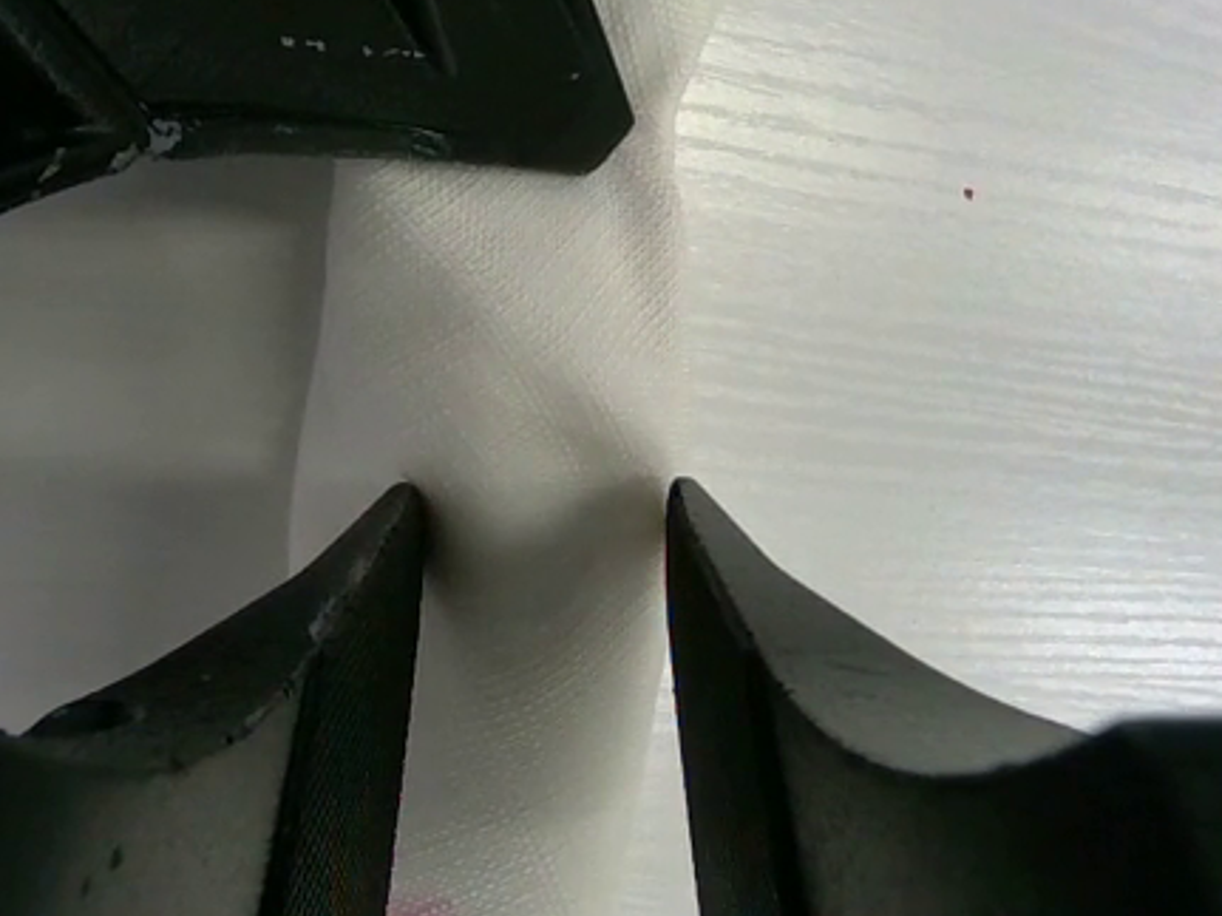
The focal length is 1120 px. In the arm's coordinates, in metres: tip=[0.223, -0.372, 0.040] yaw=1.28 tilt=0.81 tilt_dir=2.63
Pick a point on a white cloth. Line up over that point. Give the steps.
White cloth: at (497, 370)
Spot straight below the gripper: (524, 494)
Gap right in the image ~ -0.004 m
Gap up in the image ~ 0.018 m
Image right, in the arm's axes = (cos(yaw), sin(yaw)) = (cos(1.28), sin(1.28)) = (0.287, 0.958)
Image up, in the arm's axes = (-sin(yaw), cos(yaw)) = (-0.958, 0.287)
Move = gap right * image right + gap up * image up = -0.004 * (0.287, 0.958) + 0.018 * (-0.958, 0.287) = (-0.018, 0.001) m
New position = tip + move = (0.223, -0.372) + (-0.018, 0.001) = (0.205, -0.371) m
Distance to move = sqrt((-0.018)**2 + 0.001**2) = 0.018 m
Lined up to begin with (within 0.02 m)? 0.018 < 0.02, so yes
